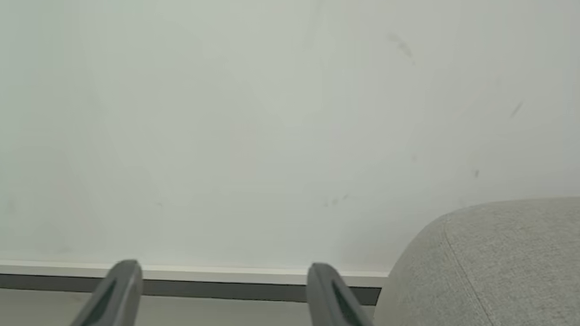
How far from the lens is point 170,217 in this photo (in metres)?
0.693

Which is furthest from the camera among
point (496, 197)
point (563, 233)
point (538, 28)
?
point (496, 197)

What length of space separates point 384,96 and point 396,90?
16 mm

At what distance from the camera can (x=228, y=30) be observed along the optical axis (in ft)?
1.906

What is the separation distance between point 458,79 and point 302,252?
0.335 metres

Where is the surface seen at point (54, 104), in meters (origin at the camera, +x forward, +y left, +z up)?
(0.620, 0.350, 0.091)

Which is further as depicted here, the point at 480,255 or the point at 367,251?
the point at 367,251

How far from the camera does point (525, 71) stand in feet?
1.949

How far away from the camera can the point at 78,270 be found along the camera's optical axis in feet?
2.397

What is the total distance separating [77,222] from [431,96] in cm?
58.9

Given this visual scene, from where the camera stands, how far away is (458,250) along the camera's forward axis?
14.07 inches

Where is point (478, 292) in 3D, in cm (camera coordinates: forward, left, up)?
(30.9, -13.3, -9.2)

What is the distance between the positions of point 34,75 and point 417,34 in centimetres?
52.3

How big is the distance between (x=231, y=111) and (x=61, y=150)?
28.2 cm

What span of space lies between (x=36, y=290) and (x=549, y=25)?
0.920m

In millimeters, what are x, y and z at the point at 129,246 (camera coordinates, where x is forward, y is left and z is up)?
(717, 285, -143)

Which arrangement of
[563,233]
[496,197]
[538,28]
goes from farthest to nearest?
[496,197], [538,28], [563,233]

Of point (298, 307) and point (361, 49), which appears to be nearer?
point (361, 49)

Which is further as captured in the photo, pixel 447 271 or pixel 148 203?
pixel 148 203

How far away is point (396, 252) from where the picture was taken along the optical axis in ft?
2.325

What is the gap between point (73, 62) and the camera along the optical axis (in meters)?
0.596

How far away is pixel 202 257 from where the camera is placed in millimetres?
724

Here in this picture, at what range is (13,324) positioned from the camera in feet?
2.206
